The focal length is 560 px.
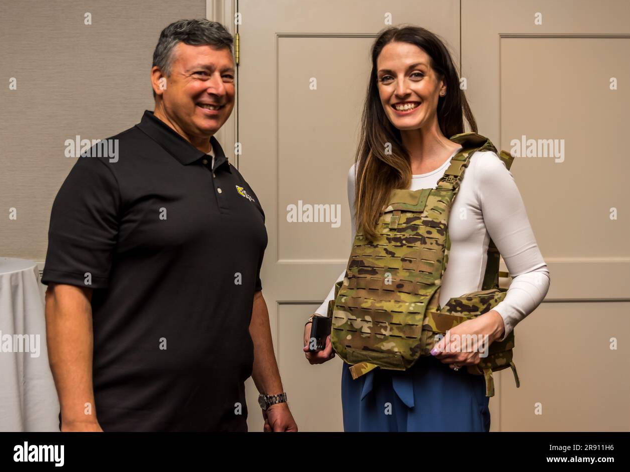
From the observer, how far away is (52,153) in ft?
7.85

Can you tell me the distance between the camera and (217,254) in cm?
116

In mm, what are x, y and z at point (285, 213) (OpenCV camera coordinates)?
(-123, -94, 2383)

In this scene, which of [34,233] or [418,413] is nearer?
[418,413]

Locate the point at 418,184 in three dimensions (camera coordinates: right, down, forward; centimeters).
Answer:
(24, -12, 133)

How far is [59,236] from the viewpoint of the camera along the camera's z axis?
105cm

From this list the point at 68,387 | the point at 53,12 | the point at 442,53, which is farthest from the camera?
the point at 53,12

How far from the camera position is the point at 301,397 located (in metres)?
2.39

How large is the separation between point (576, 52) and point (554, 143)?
1.30 ft

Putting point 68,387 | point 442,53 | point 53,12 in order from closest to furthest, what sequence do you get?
point 68,387 → point 442,53 → point 53,12

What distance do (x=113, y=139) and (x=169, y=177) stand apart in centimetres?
16

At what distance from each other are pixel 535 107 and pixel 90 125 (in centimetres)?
190

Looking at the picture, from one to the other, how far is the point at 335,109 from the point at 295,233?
55cm

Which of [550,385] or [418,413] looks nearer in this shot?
[418,413]

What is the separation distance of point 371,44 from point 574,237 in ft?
3.94

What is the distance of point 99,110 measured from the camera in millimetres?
2384

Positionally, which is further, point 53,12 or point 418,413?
point 53,12

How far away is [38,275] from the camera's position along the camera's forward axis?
2378 millimetres

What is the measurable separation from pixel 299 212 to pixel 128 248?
1.33 meters

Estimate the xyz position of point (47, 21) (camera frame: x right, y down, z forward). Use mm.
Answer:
(-1119, -898, 2365)

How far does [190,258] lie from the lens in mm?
1132

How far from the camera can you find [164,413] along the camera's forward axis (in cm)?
112

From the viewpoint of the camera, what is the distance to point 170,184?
113 cm
